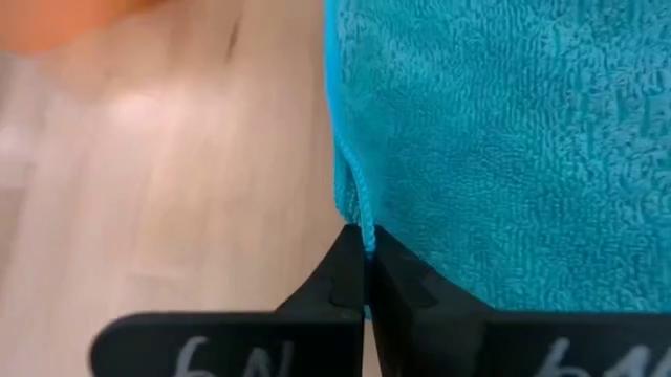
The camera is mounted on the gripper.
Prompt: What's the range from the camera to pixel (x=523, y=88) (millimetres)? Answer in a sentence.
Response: Seen from the camera, pixel (x=523, y=88) lies at a depth of 121 millimetres.

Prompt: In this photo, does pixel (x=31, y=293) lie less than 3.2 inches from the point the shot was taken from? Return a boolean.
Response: False

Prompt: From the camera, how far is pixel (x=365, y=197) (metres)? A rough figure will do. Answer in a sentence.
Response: From where the picture was taken, pixel (x=365, y=197) is about 0.11 metres away.

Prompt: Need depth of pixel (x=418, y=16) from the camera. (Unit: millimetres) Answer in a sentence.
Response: The distance from the camera to pixel (x=418, y=16) is 137 millimetres.

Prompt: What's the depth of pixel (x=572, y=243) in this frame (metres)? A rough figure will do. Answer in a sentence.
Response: Pixel (x=572, y=243) has a depth from the camera of 0.11 metres.

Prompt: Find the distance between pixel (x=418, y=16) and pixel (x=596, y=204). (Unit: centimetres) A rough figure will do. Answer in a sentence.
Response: As the crow flies, pixel (x=418, y=16) to pixel (x=596, y=204) is 9 centimetres.

